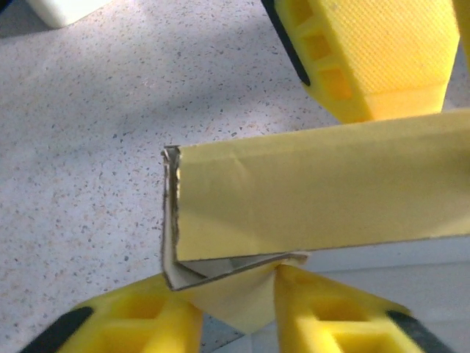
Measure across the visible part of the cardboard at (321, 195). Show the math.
Physical size ≈ 2.6 cm
Edges: (313, 129), (328, 247)
Apparent size = √((328 − 313)² + (247 − 129)²) = 119 px
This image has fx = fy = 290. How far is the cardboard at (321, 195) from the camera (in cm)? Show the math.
Depth = focal length × physical size / apparent size = 290 × 2.6 / 119 = 6.3 cm
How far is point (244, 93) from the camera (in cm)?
25.0
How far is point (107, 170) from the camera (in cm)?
23.3
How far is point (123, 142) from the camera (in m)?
0.245
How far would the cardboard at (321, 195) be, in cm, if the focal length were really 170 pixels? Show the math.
Depth = focal length × physical size / apparent size = 170 × 2.6 / 119 = 3.7 cm
